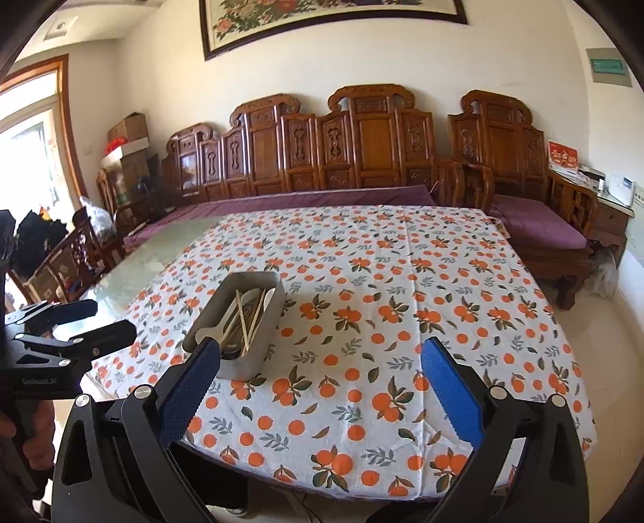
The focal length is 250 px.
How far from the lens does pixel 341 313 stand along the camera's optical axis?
0.43 m

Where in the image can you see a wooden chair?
(60, 261)

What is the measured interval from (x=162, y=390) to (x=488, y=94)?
1.76 metres

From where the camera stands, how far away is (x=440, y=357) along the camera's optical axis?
95mm

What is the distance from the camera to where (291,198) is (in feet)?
4.59

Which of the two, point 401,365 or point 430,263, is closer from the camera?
point 401,365

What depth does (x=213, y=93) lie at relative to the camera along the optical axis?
4.453 ft

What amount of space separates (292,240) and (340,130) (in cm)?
100.3

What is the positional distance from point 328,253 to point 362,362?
319mm

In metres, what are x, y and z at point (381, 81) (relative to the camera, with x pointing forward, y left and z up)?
(1.131, -0.363, 1.135)

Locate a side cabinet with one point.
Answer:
(612,213)

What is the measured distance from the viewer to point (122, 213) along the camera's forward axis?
55.44 inches

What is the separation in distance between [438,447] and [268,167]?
1.64m

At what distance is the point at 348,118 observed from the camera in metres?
1.26

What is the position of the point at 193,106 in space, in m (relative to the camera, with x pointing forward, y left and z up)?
(1.433, 0.993, 1.293)

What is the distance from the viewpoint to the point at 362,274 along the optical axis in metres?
0.51

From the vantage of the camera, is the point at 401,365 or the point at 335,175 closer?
the point at 401,365

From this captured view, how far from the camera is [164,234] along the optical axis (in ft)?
3.09

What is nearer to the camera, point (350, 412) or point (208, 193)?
point (350, 412)
